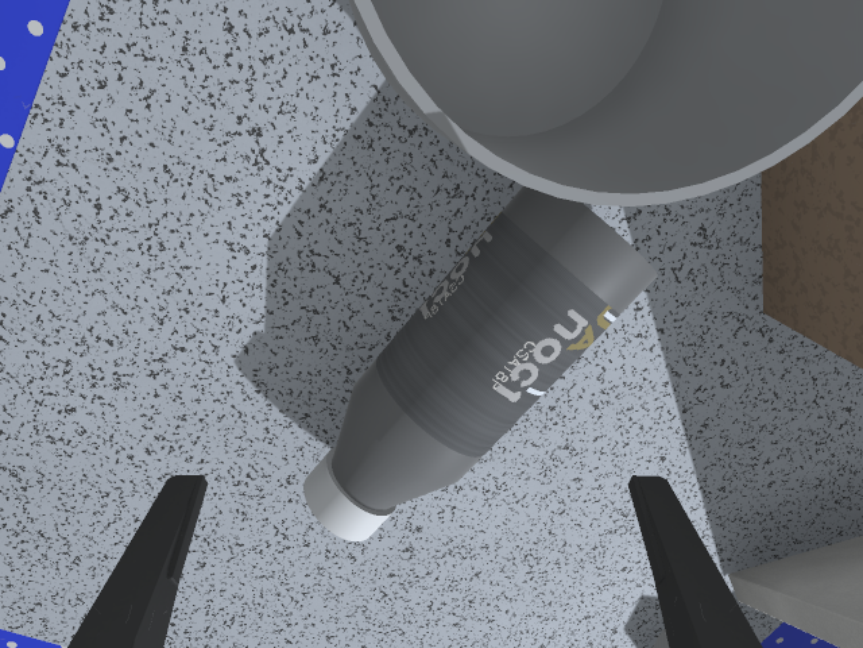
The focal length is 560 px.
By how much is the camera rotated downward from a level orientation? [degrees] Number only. 66
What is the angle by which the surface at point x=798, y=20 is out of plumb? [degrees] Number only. 1
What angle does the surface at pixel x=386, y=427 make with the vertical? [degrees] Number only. 52
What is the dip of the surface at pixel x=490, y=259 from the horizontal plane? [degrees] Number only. 65
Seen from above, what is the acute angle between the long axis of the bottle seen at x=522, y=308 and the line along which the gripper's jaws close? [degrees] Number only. 51
